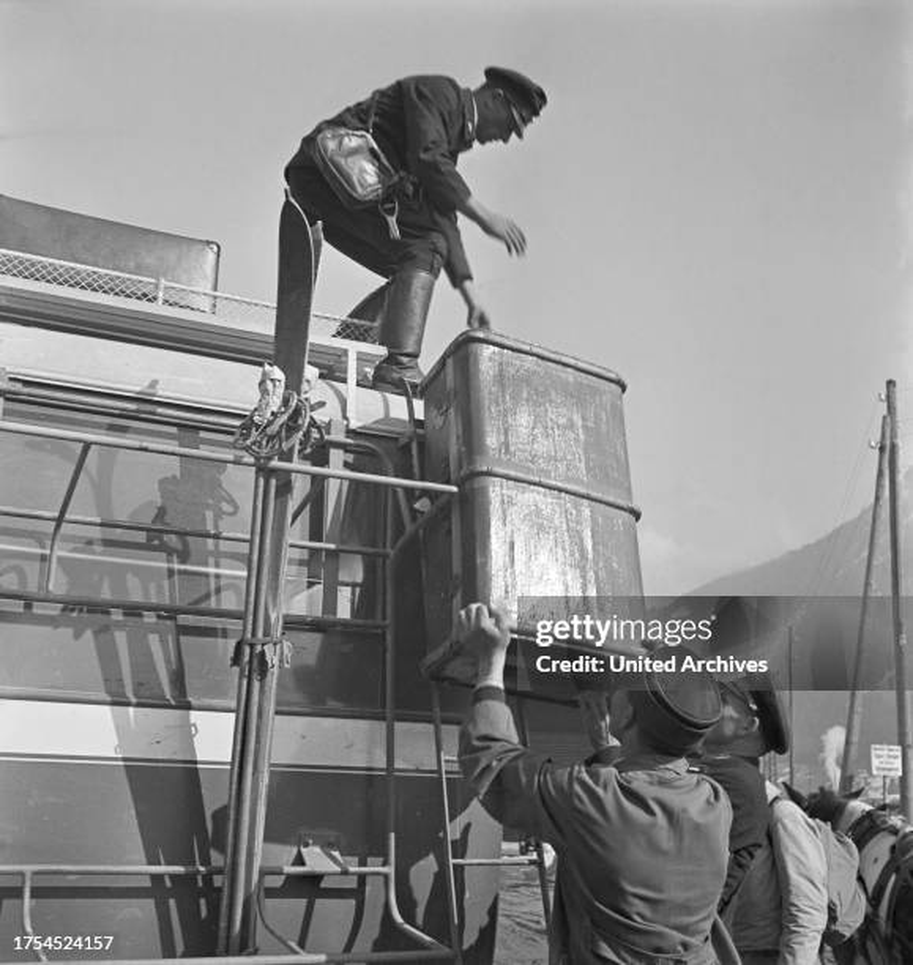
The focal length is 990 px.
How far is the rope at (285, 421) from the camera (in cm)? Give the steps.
Endpoints: (235, 437), (325, 437)
Real size ≈ 31.3 cm
Apparent size = 325 − 235 = 90 px
Depth = focal length × real size / apparent size = 990 × 31.3 / 90 = 344.3 cm
